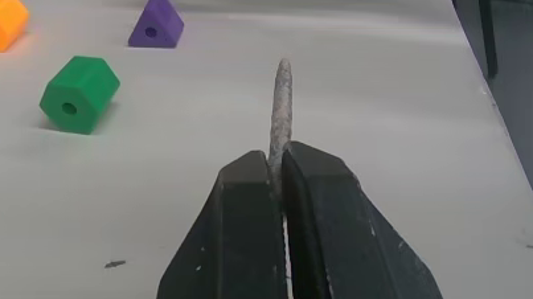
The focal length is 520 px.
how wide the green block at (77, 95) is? 28 mm.
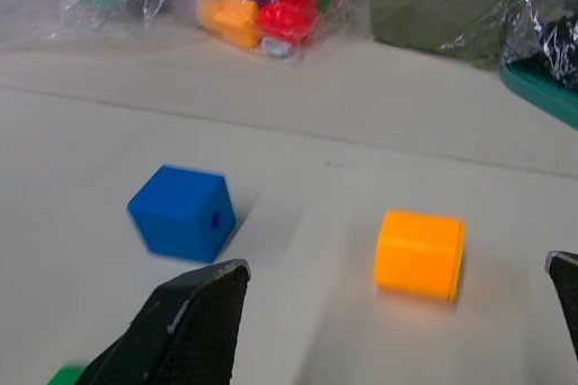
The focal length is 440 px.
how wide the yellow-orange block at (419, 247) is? 32 mm.
